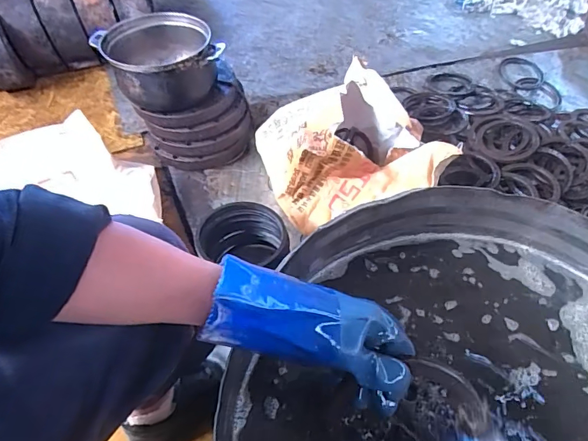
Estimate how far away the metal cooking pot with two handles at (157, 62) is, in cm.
92.4
